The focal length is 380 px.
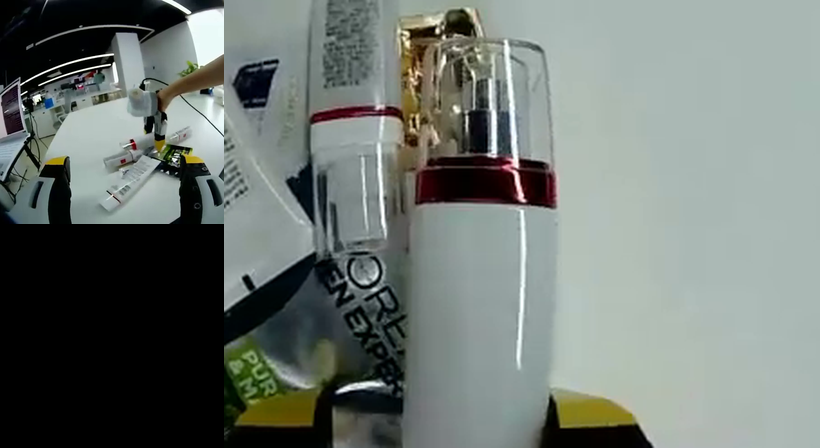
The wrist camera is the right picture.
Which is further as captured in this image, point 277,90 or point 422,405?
point 277,90

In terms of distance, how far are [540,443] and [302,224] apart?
94mm

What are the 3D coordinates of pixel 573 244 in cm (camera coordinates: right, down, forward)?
(1.8, 0.7, 13.3)

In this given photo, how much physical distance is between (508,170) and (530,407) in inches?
2.27

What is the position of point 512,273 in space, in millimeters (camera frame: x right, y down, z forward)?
(-2, 11, 86)

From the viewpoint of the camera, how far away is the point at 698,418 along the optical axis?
0.136 m

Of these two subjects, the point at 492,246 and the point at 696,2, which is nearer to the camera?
the point at 492,246

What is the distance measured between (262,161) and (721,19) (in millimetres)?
226

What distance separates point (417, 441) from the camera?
8.2 cm

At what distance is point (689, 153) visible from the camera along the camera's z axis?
0.486 feet

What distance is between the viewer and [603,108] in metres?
0.142

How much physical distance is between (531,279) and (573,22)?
0.377 feet

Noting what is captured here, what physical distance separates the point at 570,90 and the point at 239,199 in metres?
0.124

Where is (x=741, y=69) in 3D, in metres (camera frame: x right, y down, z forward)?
(0.119, -0.078, 0.164)

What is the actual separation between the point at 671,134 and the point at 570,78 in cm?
4.8

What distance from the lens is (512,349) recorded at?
8.4cm

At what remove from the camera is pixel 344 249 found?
0.110 meters

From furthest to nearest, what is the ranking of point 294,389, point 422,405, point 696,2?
point 696,2
point 294,389
point 422,405

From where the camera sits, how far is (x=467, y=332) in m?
0.083

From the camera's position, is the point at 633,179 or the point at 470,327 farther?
the point at 633,179

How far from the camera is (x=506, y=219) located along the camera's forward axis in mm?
88

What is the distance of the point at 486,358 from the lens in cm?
8.2

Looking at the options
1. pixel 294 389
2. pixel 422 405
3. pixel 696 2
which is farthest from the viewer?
pixel 696 2
